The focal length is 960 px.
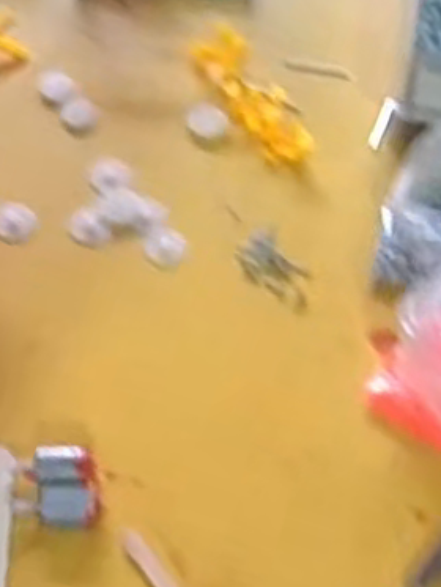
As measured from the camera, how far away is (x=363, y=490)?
0.451 m

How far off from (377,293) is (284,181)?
3.33 inches

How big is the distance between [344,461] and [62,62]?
296mm

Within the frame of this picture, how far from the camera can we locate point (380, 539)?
0.440 m

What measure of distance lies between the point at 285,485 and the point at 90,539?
0.093 m

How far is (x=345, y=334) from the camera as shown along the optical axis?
0.490 meters

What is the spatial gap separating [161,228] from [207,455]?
12.6 cm

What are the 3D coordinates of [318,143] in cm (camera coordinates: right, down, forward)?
(5.7, -8.7, 55.3)

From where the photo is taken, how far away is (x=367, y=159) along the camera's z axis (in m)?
0.547

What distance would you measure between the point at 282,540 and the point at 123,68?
0.300 metres

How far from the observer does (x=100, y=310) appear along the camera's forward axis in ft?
1.592

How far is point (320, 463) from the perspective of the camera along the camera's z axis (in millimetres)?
456

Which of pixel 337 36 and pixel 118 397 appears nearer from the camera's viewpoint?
pixel 118 397

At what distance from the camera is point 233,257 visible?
50.7cm

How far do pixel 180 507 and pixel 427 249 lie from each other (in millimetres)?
178

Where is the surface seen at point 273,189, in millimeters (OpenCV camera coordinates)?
(29, -58, 531)

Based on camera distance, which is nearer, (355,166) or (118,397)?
(118,397)

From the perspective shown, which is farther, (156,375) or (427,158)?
(427,158)

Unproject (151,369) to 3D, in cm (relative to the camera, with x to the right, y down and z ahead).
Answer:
(-3.4, 3.7, 47.4)

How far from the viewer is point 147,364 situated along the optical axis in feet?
1.557

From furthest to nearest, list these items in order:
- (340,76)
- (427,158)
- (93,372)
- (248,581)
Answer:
(340,76)
(427,158)
(93,372)
(248,581)

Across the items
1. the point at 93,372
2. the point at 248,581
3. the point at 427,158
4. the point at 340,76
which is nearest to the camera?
the point at 248,581

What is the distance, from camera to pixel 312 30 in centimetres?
60.0
